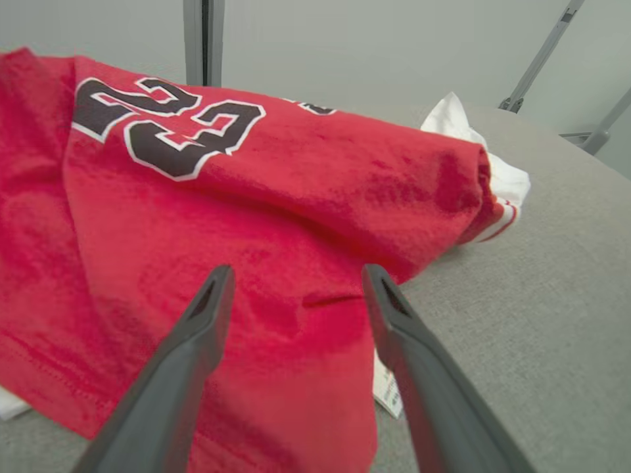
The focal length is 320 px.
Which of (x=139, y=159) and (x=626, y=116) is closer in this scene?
(x=139, y=159)

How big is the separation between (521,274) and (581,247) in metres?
0.098

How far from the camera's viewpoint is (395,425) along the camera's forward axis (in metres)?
0.149

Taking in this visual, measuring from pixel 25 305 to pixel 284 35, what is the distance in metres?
0.641

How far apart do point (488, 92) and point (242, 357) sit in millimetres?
1151

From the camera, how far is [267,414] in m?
0.121

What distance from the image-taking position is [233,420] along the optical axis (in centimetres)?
11.6

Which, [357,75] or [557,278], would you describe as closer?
[557,278]

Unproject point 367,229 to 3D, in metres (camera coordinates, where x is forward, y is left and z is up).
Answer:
(0.154, -0.024, 0.003)

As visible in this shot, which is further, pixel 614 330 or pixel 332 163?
pixel 614 330

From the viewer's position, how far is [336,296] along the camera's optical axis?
0.527 ft

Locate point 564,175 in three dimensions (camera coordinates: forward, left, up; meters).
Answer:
(0.400, -0.305, 0.075)

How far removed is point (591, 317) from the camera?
0.231 meters

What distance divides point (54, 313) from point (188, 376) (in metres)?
0.105

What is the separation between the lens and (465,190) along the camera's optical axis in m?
0.156

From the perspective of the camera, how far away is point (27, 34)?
0.439 meters

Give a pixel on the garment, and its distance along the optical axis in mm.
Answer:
(213, 196), 159 mm

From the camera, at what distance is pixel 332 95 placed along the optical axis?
76.5 cm
